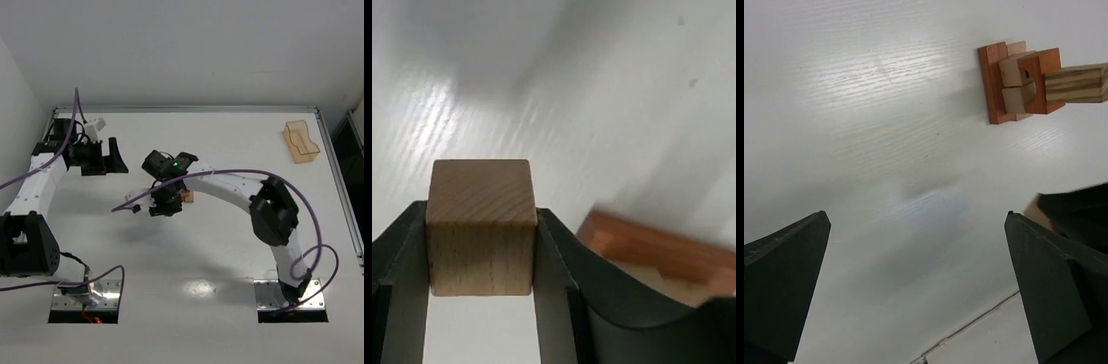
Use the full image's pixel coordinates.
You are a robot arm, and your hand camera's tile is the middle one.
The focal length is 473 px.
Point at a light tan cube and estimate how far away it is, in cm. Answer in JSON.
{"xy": [481, 205], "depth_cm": 12.7}
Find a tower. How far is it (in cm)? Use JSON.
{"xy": [666, 256], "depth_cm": 22.4}
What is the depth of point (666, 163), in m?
0.210
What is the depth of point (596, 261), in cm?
9.7
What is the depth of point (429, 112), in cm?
19.4
